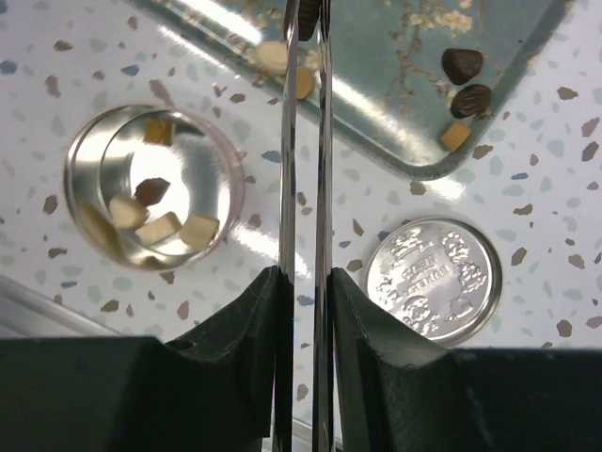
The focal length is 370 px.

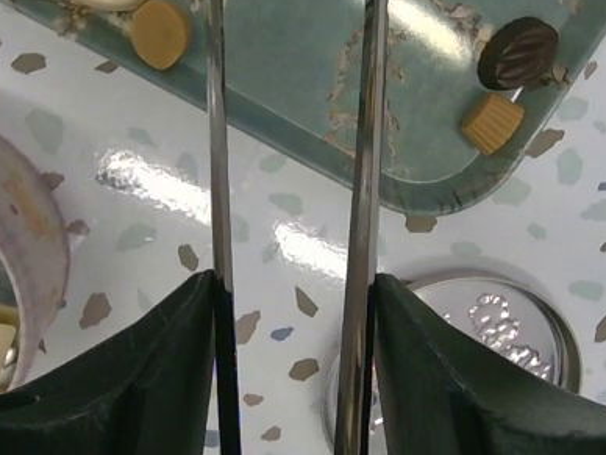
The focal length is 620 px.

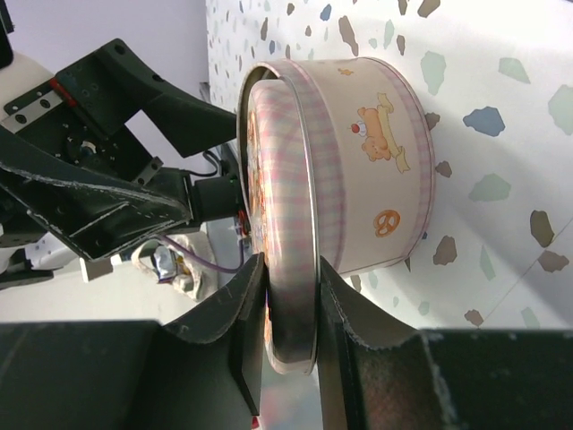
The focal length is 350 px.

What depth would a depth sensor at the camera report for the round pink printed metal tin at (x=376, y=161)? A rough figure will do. Approx. 6 in
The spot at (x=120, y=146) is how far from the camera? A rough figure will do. Approx. 11 in
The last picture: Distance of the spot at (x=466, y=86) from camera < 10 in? Yes
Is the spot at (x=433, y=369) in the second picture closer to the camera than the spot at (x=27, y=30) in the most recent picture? Yes
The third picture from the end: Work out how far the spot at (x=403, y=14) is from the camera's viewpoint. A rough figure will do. Approx. 13 in
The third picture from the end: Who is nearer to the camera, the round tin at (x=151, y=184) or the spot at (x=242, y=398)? The spot at (x=242, y=398)
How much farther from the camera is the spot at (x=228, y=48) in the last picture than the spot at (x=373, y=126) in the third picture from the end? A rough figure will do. 5 in
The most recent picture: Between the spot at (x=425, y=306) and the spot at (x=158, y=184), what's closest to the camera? The spot at (x=425, y=306)
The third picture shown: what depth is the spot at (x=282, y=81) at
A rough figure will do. Approx. 6 in
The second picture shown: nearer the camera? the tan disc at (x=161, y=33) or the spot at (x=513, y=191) The tan disc at (x=161, y=33)
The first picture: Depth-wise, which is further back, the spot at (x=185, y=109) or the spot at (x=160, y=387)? The spot at (x=185, y=109)
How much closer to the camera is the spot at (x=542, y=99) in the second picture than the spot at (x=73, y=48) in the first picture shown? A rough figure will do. 2 in
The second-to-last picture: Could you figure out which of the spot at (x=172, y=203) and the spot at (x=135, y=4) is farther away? The spot at (x=172, y=203)
